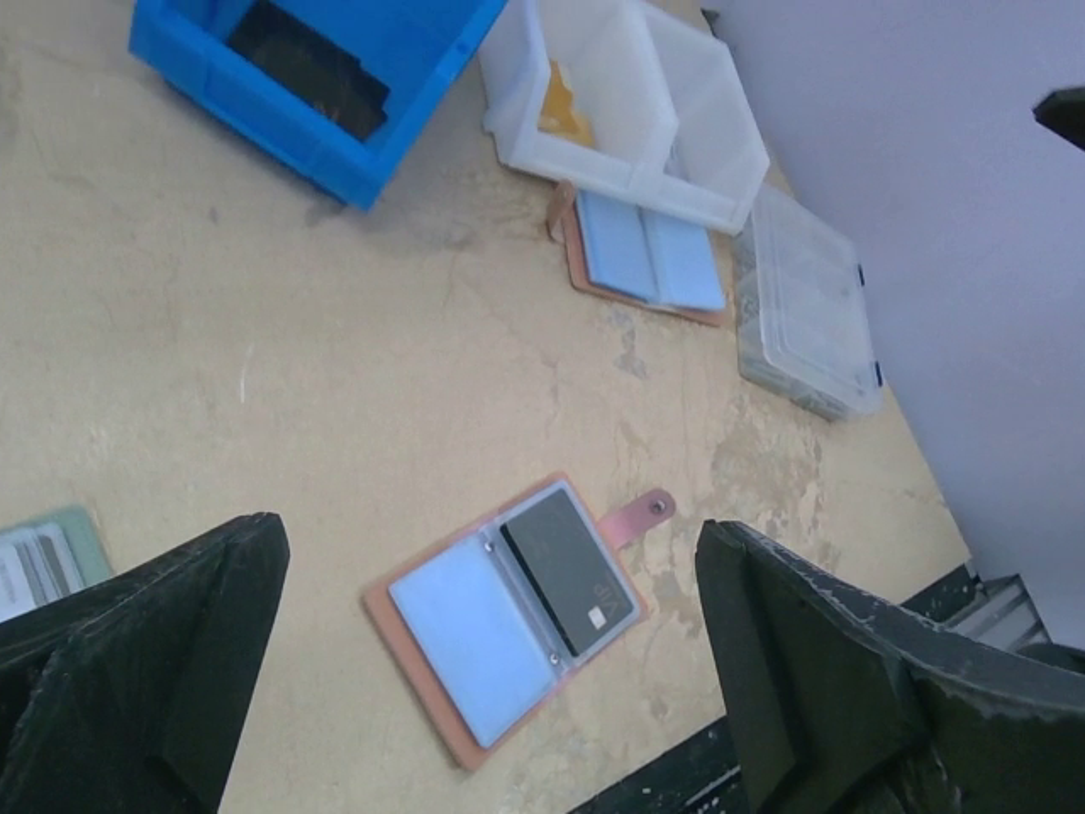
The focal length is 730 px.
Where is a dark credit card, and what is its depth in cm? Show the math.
Location: (568, 572)
Edges: (531, 505), (606, 634)
Span in pixels = sqrt((606 - 531)^2 + (634 - 505)^2) = 149 px
Actual span: about 8.6 cm
Distance = focal length * actual span / span in pixels = 730 * 8.6 / 149 = 42.1 cm
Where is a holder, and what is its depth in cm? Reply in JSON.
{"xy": [460, 652], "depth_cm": 37.9}
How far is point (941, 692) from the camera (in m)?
0.07
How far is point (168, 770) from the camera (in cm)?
9.9
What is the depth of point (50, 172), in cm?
36.9
